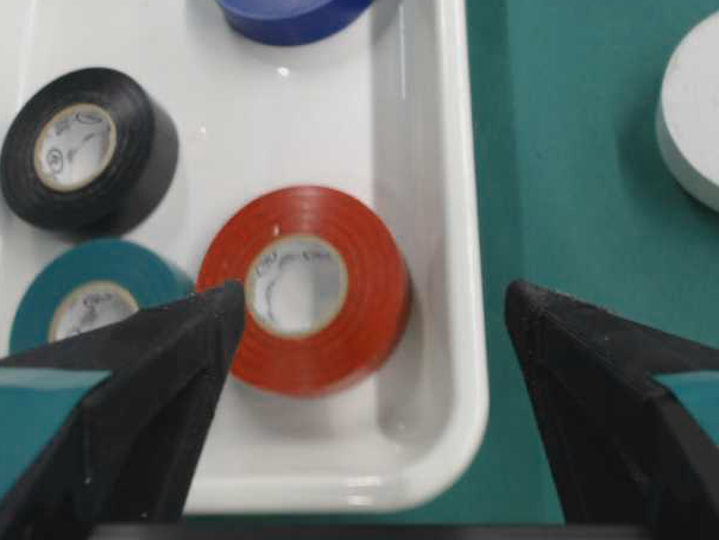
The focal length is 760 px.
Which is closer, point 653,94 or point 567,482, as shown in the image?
point 567,482

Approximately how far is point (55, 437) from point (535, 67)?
23.8 cm

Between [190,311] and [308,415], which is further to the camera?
[308,415]

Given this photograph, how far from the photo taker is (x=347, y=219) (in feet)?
0.852

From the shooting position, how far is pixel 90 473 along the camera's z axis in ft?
0.306

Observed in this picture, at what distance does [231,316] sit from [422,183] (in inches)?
5.21

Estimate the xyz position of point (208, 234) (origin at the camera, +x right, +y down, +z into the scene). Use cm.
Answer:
(-5.8, -1.4, 29.2)

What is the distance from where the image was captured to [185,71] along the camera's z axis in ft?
1.041

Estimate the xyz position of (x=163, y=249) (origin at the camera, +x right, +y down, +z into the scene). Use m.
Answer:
(-0.077, -0.008, 0.295)

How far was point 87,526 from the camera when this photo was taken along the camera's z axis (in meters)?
0.093

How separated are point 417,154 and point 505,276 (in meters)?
0.056

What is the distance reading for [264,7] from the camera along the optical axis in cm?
29.3

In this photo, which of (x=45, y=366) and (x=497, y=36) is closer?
(x=45, y=366)

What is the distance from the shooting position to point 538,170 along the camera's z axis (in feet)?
0.887

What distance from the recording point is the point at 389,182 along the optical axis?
0.282 meters

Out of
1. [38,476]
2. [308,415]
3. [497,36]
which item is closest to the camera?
[38,476]

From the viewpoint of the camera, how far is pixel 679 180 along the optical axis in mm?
257

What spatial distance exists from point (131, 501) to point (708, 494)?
8.7cm

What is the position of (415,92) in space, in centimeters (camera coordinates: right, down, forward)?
(2.1, -6.7, 28.5)

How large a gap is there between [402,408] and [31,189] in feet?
0.550

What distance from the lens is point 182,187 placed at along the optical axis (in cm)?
30.1

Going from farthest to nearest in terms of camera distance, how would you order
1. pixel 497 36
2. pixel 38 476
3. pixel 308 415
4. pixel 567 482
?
1. pixel 497 36
2. pixel 308 415
3. pixel 567 482
4. pixel 38 476

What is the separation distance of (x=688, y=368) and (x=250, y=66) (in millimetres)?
244
